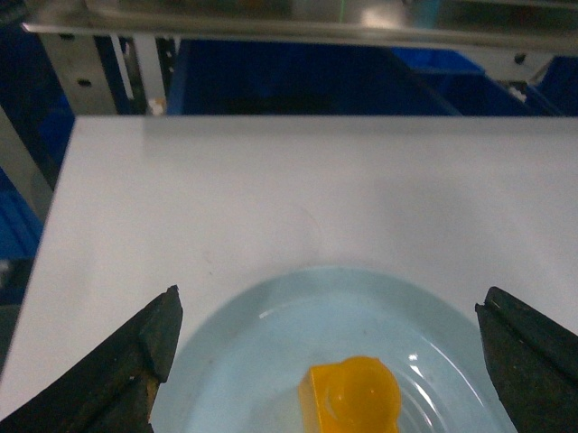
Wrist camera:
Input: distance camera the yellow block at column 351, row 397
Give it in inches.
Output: 4.9in
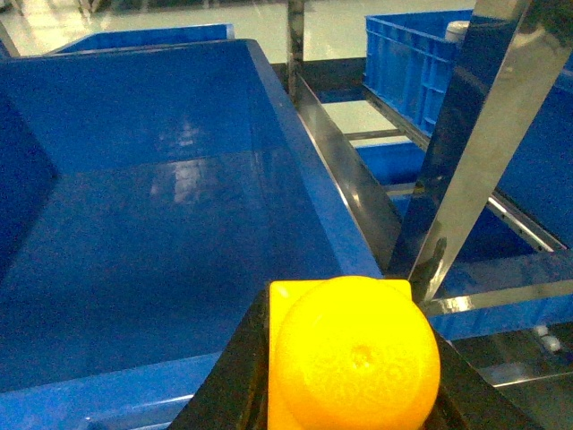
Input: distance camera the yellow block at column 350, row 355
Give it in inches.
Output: 2.4in
